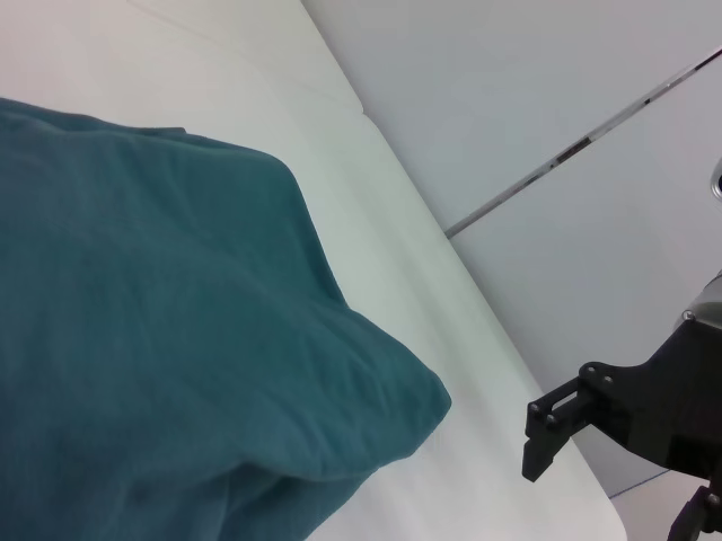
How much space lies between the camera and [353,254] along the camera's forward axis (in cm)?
56.1

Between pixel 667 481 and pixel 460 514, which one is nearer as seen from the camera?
pixel 460 514

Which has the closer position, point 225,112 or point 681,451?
point 681,451

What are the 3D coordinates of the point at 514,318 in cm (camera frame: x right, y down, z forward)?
(19.5, 5.3, 83.2)

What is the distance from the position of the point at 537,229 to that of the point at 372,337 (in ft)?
1.754

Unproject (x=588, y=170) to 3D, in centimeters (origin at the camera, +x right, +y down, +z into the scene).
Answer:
(26.6, -11.9, 78.4)

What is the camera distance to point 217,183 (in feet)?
1.067

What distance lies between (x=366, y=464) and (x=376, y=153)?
56.8cm

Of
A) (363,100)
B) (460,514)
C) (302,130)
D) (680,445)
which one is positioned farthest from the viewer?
(363,100)

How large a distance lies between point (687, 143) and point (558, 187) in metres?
0.138

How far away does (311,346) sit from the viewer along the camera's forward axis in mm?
290

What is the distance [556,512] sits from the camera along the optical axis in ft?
1.990

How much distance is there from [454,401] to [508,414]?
0.399 feet

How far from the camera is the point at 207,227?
0.309 metres

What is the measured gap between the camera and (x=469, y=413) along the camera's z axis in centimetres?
57.2

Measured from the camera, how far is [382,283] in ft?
1.896

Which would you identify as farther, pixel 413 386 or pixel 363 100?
pixel 363 100

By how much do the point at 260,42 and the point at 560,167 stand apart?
0.366 meters

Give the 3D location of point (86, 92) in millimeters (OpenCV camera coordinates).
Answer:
(-144, -98, 374)

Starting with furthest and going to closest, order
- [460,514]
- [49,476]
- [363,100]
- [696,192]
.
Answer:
[363,100]
[696,192]
[460,514]
[49,476]

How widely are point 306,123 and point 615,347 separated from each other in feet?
1.418

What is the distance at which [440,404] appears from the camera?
0.346 m

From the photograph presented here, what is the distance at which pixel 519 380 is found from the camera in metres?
0.750
